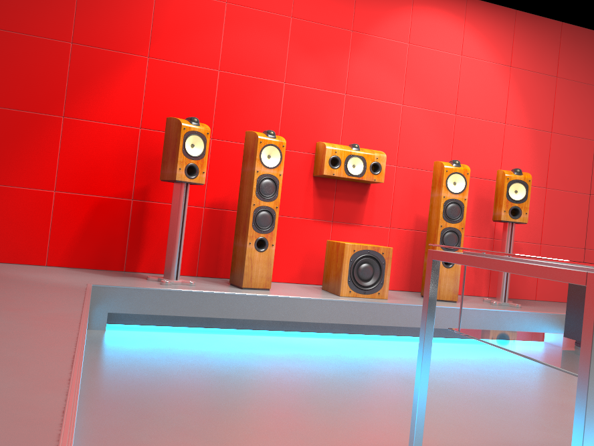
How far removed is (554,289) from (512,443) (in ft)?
11.5

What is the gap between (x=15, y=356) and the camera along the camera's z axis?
1.70 metres

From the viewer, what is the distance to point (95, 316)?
3337 millimetres

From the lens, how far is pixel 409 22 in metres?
4.76

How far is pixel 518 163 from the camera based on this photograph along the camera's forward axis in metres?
5.13

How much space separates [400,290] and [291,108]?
1.70m

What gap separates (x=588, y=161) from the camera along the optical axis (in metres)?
5.37

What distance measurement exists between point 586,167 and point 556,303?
1271 mm

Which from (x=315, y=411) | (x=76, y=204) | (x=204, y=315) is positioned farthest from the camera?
(x=76, y=204)

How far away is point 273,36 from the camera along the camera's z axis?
14.5ft

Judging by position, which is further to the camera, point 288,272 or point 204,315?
point 288,272

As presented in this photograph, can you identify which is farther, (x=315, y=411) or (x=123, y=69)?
(x=123, y=69)

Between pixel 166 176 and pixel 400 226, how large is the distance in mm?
1982

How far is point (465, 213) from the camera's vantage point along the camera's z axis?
4.35 metres

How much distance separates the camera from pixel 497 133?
16.6 ft

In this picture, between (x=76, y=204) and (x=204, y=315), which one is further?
(x=76, y=204)

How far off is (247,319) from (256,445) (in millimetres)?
1945

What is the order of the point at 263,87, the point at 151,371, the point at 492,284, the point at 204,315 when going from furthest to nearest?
the point at 492,284 → the point at 263,87 → the point at 204,315 → the point at 151,371

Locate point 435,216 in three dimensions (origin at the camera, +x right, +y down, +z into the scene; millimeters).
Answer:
(1031, -48, 4408)

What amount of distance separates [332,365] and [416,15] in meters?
3.07

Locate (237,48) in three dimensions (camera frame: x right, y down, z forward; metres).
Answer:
(-0.43, -1.28, 4.33)

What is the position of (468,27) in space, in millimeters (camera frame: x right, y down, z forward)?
(1444, -1641, 4933)

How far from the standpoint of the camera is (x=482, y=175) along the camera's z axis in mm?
5018
